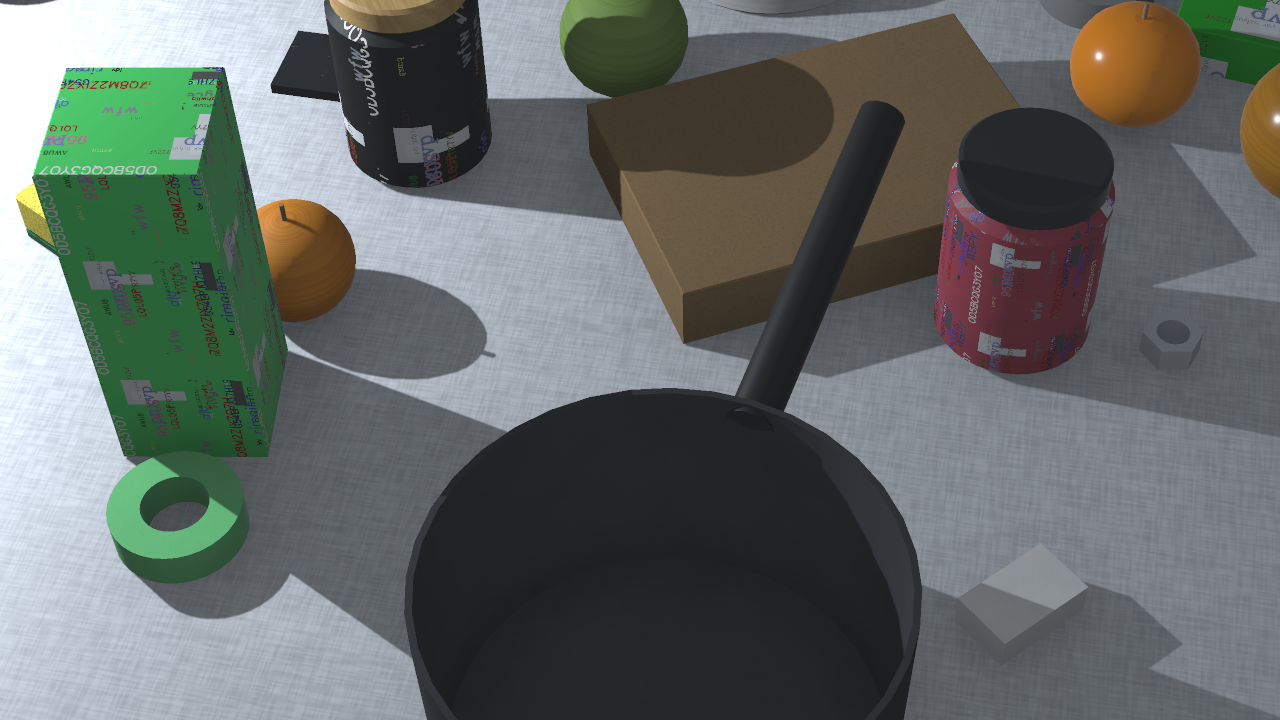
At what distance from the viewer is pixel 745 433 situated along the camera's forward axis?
88.3 centimetres

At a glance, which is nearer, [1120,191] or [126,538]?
[126,538]

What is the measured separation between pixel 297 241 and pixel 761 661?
0.31m

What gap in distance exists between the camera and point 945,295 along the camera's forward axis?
1.02 meters

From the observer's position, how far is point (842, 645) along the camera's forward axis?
0.92 meters

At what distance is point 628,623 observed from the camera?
93.2 centimetres

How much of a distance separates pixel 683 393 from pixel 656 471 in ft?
0.17

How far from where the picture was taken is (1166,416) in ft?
3.31

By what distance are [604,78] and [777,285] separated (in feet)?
0.58

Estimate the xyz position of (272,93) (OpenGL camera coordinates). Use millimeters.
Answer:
(-208, 151, -1184)

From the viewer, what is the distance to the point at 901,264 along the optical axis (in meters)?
1.06

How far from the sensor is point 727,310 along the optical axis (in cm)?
104.1

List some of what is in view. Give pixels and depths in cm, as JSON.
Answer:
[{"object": "jar", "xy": [1023, 240], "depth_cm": 95.6}]

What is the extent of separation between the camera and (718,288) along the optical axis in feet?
3.37

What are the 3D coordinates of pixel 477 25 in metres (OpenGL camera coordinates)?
(-0.084, 0.172, -1.080)

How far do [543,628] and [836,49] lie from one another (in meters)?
0.39

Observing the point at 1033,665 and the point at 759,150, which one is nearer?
the point at 1033,665
